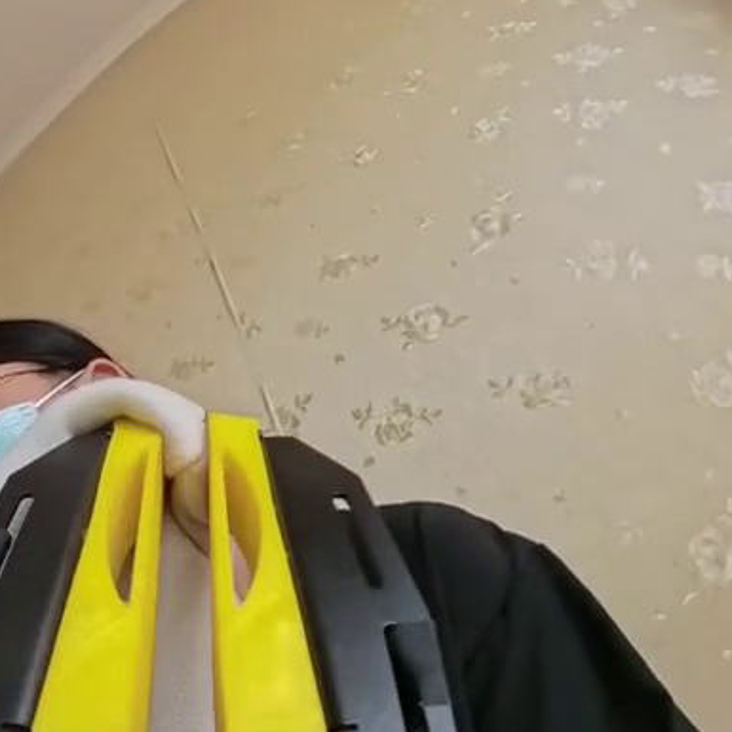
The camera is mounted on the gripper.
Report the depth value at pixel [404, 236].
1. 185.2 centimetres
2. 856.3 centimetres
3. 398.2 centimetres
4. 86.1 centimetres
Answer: 4
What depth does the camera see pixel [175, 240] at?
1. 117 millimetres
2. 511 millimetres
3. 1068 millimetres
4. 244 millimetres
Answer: 3
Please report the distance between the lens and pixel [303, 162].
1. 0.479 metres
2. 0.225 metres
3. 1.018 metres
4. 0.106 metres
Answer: 3
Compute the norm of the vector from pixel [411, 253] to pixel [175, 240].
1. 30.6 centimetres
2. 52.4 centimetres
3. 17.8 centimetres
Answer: 2
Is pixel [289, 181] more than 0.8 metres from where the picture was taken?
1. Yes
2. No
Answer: 1
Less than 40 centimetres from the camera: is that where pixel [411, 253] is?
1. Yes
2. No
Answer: 2
